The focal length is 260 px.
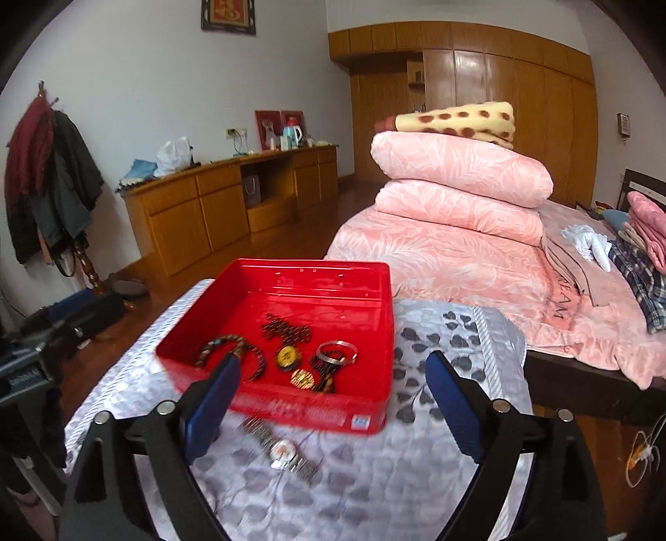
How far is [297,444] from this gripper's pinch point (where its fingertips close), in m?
0.149

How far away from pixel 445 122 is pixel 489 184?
0.867ft

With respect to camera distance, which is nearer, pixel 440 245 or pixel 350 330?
pixel 350 330

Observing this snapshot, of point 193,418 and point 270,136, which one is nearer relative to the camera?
point 193,418

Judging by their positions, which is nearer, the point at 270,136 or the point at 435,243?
the point at 435,243

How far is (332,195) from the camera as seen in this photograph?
2.864 meters

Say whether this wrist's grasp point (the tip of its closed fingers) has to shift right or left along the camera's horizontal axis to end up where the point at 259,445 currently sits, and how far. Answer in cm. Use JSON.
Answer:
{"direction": "left", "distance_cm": 7.4}

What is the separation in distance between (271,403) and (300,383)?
2.67 inches

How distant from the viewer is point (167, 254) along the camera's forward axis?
1.366m

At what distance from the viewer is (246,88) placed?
186.6 centimetres

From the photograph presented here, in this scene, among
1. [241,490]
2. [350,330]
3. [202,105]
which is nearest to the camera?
[241,490]

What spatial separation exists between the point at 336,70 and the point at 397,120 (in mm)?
3320

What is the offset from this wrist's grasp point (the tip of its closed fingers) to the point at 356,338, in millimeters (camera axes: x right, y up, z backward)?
(30, -36, -206)

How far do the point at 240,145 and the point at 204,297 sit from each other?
2.318 m

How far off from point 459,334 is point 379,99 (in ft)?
13.443

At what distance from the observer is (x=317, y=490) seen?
17.0cm

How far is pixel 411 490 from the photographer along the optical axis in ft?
0.533

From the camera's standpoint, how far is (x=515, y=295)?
569mm

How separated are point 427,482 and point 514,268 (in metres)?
0.650

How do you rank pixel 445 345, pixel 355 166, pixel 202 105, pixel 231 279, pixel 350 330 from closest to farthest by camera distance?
pixel 445 345, pixel 350 330, pixel 231 279, pixel 202 105, pixel 355 166

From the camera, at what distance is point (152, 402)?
238mm

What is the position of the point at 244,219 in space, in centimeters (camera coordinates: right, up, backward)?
(-68.0, 49.4, -184.9)

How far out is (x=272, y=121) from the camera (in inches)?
90.93

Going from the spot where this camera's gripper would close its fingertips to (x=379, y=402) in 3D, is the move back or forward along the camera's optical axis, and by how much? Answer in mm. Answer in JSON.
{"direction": "forward", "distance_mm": 52}

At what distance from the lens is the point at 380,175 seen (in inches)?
150.02

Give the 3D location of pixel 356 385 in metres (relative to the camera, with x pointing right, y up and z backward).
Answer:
(0.027, -0.113, -0.270)

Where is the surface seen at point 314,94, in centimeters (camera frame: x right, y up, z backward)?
(-24.8, 248.8, -268.6)
